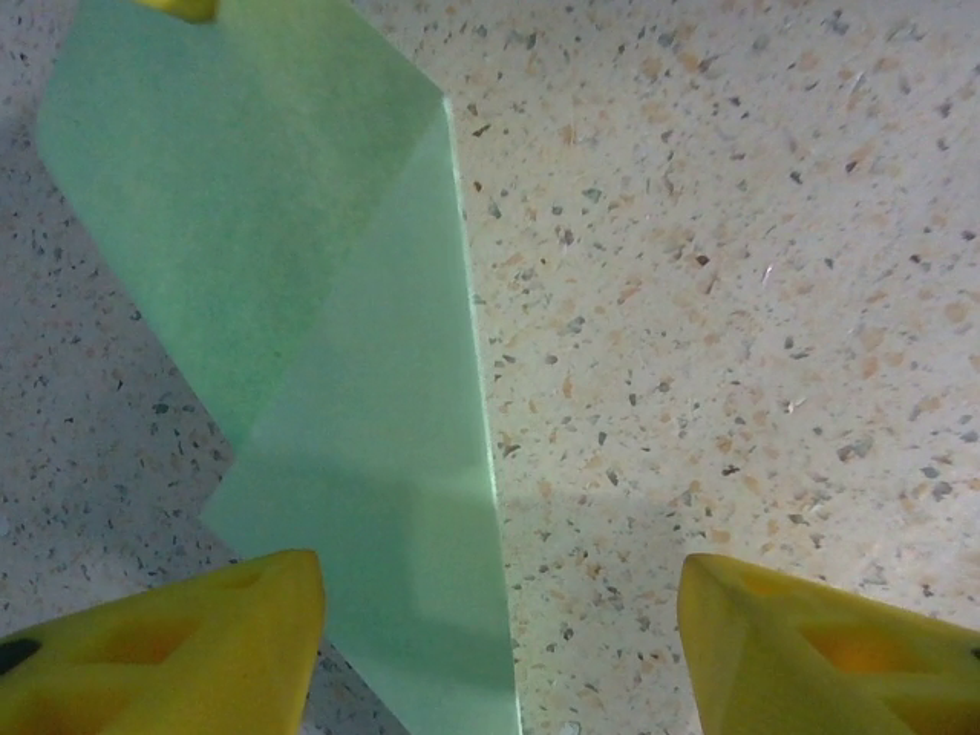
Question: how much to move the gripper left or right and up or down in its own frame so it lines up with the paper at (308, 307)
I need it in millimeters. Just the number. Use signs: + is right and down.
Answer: [-45, -21]

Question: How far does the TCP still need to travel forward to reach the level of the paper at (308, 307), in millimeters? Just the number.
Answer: 64

